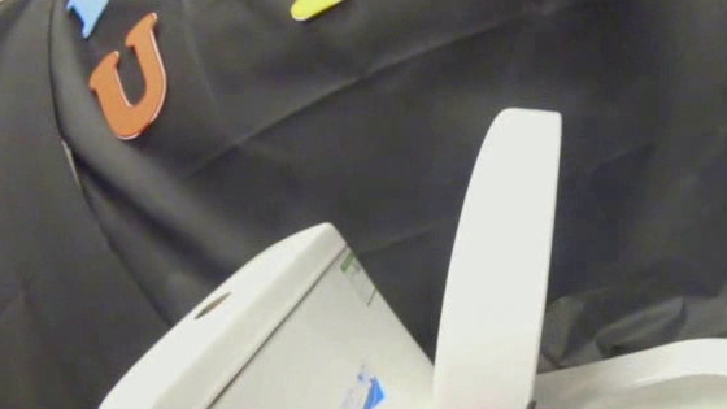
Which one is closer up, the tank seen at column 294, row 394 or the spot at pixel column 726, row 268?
Closer: the tank seen at column 294, row 394

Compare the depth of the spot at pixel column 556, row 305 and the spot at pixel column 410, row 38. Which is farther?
The spot at pixel column 556, row 305, it's more distant.

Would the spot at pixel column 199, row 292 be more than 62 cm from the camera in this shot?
yep

